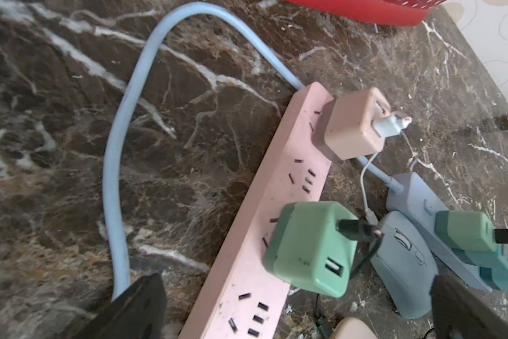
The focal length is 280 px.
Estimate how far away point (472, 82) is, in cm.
55.4
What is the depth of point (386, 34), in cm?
36.3
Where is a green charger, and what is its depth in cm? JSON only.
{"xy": [310, 255], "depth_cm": 13.5}
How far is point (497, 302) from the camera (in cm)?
45.0
